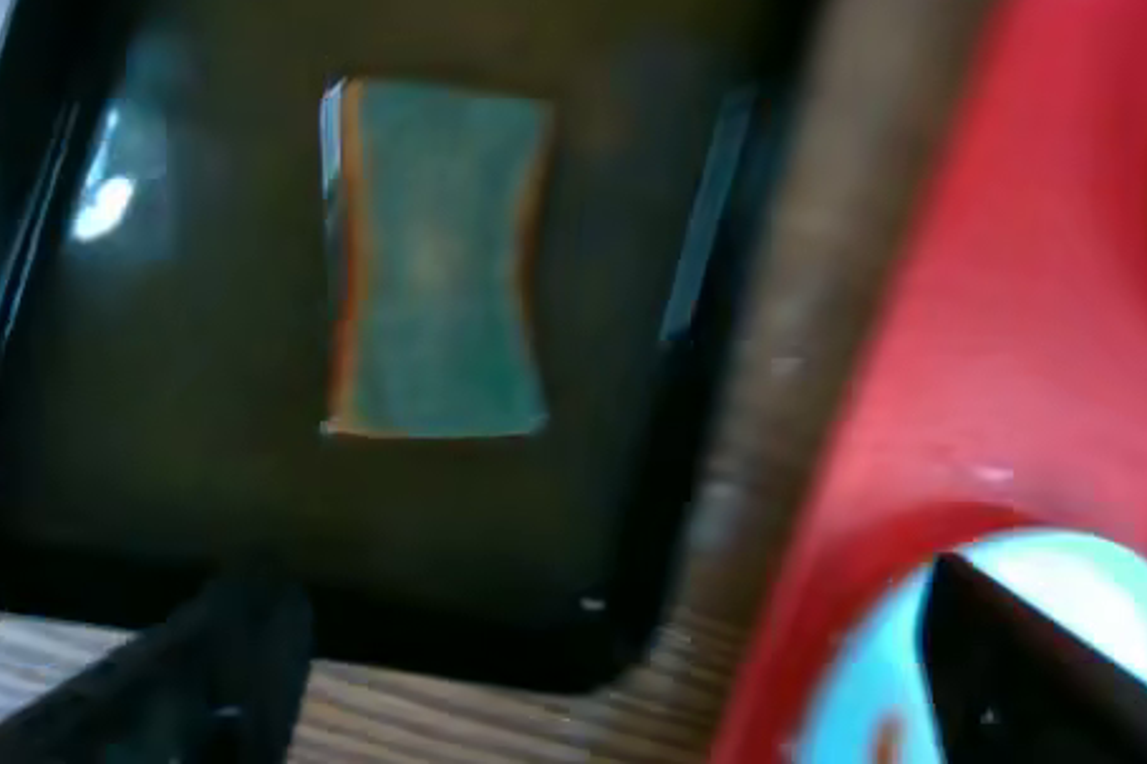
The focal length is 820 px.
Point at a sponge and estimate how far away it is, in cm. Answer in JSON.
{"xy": [434, 258], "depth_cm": 21.0}
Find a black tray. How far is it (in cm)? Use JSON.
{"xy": [104, 462], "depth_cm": 21.4}
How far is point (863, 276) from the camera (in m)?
0.284
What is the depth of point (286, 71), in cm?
22.5
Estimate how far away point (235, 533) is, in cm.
22.4
